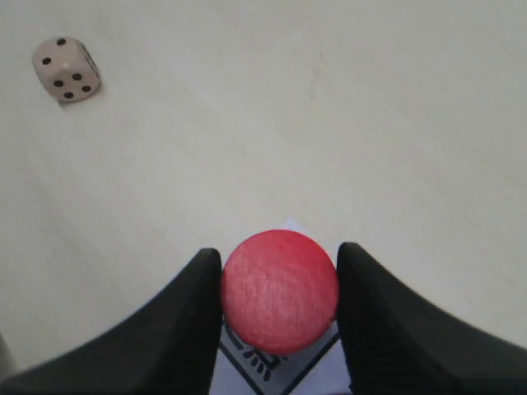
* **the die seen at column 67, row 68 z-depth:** 24.8 cm
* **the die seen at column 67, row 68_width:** 3.4 cm
